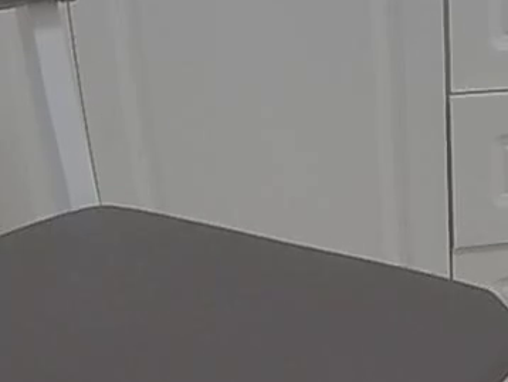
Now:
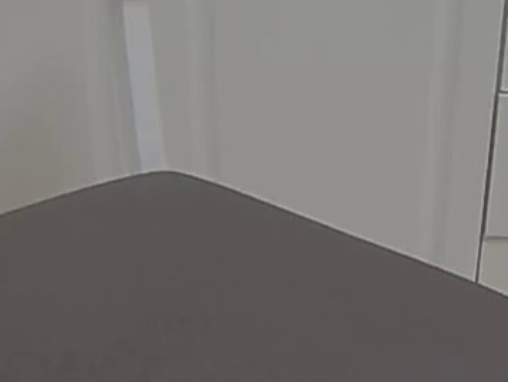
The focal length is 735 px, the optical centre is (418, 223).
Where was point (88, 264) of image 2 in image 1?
[7, 304]
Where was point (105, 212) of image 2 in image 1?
[30, 250]
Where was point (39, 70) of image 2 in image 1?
out of view
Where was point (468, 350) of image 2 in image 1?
[437, 343]
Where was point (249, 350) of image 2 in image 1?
[178, 372]
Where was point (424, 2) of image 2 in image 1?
[361, 8]
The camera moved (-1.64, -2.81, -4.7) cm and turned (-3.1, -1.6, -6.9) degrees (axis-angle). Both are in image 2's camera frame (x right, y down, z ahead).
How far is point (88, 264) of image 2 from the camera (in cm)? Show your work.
Match in image 1: (7, 304)
Lens distortion: too large to triangulate
Depth: about 42.7 cm
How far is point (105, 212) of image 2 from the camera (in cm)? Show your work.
Match in image 1: (30, 250)
Lens distortion: too large to triangulate
Depth: about 49.4 cm
